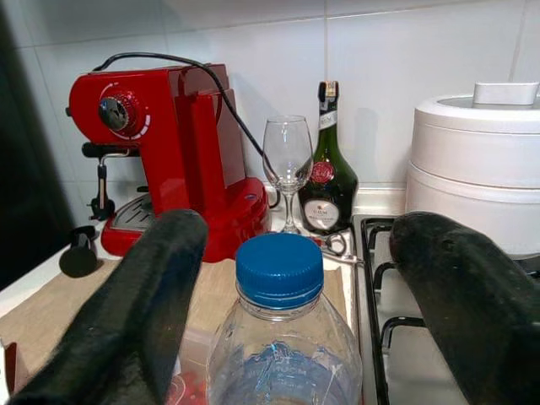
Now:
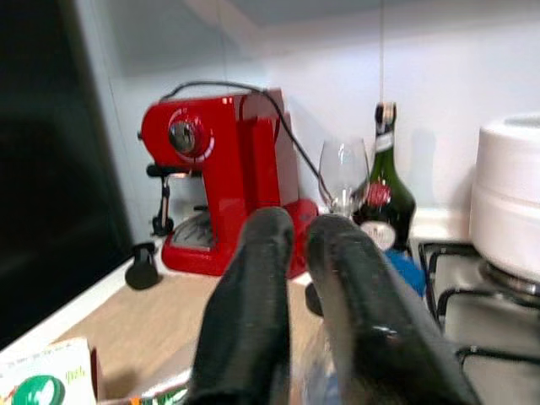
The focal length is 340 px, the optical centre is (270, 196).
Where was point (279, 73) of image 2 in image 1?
[223, 48]
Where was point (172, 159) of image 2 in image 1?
[105, 138]
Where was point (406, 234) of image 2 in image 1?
[349, 212]
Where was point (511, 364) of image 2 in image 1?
hidden
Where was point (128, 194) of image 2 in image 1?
[65, 175]
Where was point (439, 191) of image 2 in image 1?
[381, 169]
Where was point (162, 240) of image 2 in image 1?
[102, 223]
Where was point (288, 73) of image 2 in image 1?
[233, 48]
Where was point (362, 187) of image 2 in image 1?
[306, 166]
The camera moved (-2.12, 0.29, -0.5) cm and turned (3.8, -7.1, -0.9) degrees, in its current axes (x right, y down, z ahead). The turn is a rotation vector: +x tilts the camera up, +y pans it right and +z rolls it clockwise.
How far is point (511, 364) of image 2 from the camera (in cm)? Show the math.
In image 1: hidden, so can't triangulate
Estimated depth ≈ 32.4 cm
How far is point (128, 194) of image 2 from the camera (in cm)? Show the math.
In image 1: (65, 175)
Lens distortion: small
Corrected for the turn = (65, 175) rotated by (-3.8, 7.1, 0.9) degrees = (119, 196)
Shift in x = 119 - 128 = -9 px, too small to triangulate
Estimated depth ≈ 85.2 cm
